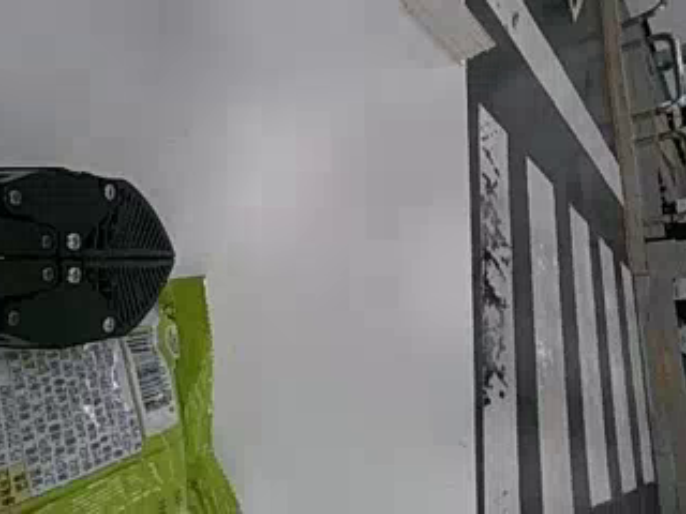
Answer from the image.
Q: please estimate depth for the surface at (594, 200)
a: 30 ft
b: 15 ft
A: b
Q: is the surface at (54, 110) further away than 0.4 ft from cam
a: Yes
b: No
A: a
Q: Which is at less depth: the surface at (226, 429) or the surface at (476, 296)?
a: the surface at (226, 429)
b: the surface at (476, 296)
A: a
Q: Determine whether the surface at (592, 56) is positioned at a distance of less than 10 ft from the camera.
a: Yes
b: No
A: b
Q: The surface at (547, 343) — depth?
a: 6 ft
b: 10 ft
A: b
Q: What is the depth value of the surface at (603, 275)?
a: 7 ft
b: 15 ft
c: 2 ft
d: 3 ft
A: b
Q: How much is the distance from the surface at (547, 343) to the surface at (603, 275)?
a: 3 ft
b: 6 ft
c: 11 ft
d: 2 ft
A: b
